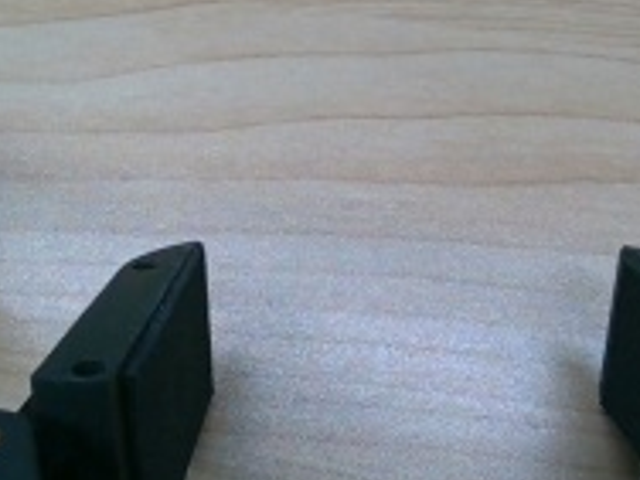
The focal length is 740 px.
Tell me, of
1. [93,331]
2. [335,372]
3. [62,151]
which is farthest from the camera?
[62,151]

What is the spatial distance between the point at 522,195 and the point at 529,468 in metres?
0.046

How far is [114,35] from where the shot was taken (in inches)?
5.74

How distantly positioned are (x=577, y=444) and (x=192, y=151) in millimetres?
79

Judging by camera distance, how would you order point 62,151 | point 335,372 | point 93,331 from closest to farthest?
point 93,331 < point 335,372 < point 62,151

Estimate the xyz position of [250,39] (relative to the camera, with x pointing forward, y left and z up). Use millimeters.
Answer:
(145, 13, 38)

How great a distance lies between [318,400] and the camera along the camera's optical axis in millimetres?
107

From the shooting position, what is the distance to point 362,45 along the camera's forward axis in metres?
0.143

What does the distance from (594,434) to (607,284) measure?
0.025m

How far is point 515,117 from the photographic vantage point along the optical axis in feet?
0.436

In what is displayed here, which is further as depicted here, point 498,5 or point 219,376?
point 498,5

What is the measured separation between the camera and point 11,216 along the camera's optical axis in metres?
0.124

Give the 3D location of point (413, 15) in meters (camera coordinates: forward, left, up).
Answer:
(0.147, -0.018, 0.044)

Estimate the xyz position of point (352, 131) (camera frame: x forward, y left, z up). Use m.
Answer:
(0.132, -0.006, 0.019)

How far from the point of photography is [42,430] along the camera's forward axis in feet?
0.219

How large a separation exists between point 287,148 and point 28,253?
0.151 ft

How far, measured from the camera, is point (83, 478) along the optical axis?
0.067 m

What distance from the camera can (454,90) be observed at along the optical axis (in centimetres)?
13.7

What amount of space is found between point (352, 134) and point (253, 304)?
37 millimetres

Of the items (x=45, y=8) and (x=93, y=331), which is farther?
(x=45, y=8)

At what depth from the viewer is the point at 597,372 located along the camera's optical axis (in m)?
0.108

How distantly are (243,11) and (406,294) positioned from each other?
69 millimetres

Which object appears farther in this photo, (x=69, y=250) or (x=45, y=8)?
(x=45, y=8)
